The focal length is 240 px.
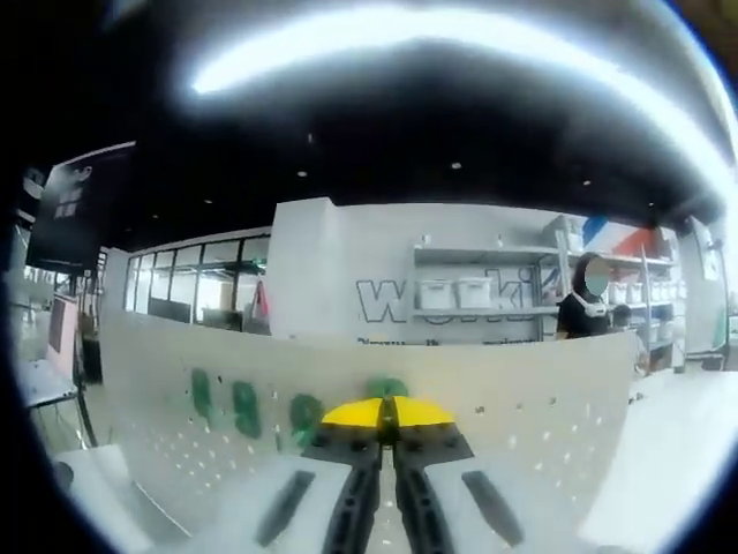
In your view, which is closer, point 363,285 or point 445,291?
point 445,291

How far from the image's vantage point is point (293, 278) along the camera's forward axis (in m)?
2.59

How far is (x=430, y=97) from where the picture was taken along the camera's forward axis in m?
1.46

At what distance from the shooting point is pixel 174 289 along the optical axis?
3.64 metres

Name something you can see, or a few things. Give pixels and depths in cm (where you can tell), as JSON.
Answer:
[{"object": "green hook", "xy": [388, 388], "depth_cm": 12.7}, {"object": "standing person", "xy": [589, 312]}, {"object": "plate", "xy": [532, 403], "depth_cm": 11.6}]

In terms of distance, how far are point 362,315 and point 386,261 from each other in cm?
65.4

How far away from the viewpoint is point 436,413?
0.289 feet

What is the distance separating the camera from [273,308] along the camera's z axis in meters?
2.54

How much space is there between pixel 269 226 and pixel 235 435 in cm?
388.4

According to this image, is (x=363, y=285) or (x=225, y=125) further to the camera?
(x=363, y=285)

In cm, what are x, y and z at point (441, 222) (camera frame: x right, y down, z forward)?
(65.3, -70.1, 270.4)

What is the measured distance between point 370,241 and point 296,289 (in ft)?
3.25

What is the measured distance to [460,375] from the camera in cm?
12.5

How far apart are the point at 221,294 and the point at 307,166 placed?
267.3 centimetres

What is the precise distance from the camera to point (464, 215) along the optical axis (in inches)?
105.61

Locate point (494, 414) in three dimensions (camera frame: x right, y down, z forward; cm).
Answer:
(6.5, 7.8, 11.8)

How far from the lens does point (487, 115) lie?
5.058ft

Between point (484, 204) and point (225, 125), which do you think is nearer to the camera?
point (225, 125)
